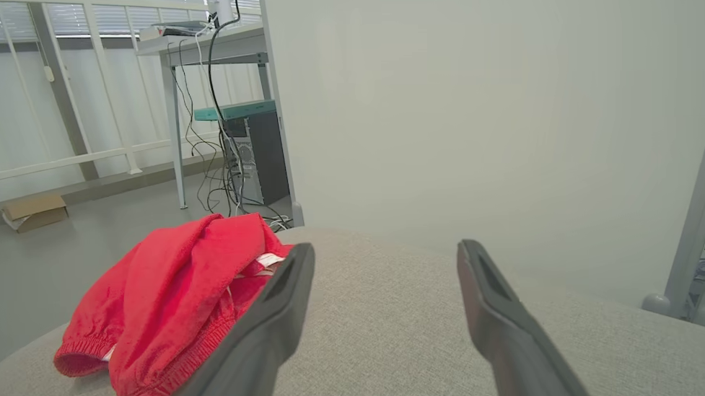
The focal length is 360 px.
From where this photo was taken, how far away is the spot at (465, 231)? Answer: 72.4 cm
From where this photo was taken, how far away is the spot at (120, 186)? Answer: 202.7 cm
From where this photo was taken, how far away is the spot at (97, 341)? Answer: 30.4 cm
